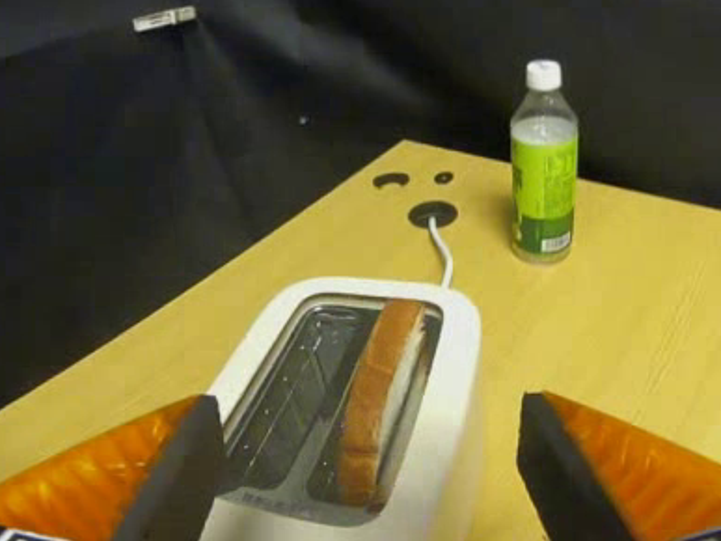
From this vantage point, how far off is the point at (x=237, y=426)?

Roughly 262mm from the viewpoint.

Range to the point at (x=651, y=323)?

Roughly 475mm.

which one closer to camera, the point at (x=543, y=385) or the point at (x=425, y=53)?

The point at (x=543, y=385) is closer to the camera.

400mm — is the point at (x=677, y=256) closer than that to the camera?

No

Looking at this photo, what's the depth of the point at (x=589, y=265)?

I'd say 546mm.

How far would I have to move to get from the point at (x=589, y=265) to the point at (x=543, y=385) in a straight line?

They're about 165mm apart.

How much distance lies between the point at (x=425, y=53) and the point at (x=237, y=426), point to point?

Close to 617mm.

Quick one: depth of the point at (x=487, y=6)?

I'd estimate 627mm.

